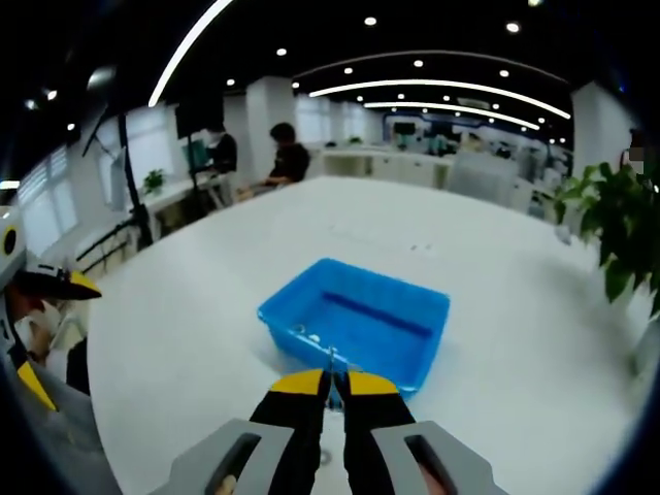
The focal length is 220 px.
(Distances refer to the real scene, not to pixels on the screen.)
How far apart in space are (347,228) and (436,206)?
339mm

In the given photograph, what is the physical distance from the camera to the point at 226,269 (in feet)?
1.26

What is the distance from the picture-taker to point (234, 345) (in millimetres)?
235

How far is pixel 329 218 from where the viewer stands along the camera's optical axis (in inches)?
22.18

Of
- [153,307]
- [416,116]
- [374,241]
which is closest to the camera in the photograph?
[153,307]

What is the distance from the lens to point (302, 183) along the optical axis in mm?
992

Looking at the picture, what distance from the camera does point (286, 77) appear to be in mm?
2831

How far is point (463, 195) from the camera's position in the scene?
1088 mm

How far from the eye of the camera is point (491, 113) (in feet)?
10.34

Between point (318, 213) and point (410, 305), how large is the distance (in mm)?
425

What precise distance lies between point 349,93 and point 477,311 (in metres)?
6.35

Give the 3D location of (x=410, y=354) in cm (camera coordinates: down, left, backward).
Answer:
(10.1, -8.5, -21.3)

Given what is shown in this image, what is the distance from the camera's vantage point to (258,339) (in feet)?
0.80

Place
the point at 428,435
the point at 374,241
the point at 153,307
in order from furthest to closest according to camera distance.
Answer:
the point at 374,241, the point at 153,307, the point at 428,435

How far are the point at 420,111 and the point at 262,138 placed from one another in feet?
13.26

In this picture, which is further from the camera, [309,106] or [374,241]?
[309,106]

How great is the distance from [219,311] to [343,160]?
10.977 feet

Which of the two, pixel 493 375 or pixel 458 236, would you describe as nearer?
pixel 493 375

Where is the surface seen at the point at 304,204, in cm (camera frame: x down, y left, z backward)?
(-18.5, 9.1, -68.4)

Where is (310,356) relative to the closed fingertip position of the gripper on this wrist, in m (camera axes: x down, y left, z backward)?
(0.028, 0.025, -0.070)

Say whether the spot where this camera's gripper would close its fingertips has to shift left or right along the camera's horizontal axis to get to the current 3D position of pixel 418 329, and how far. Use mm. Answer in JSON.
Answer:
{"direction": "right", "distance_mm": 97}

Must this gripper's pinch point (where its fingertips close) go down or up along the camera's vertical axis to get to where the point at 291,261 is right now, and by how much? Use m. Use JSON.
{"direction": "up", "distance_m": 0.063}

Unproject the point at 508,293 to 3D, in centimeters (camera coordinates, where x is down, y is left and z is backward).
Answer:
(5.2, -29.1, -27.4)

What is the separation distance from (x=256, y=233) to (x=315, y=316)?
1.070ft

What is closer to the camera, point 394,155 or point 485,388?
point 485,388

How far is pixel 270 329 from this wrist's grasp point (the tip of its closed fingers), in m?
0.11

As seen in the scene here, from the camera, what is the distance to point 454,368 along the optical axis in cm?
19.0
